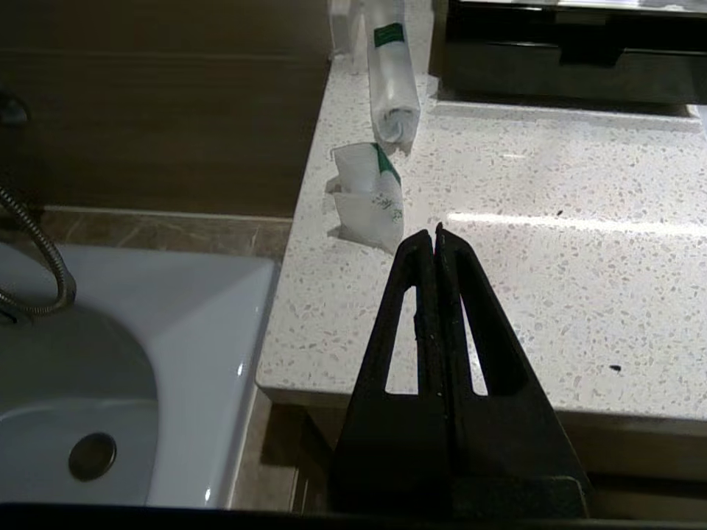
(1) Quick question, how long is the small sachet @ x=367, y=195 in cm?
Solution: 6.7
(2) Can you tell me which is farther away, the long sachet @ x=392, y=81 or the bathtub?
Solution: bathtub
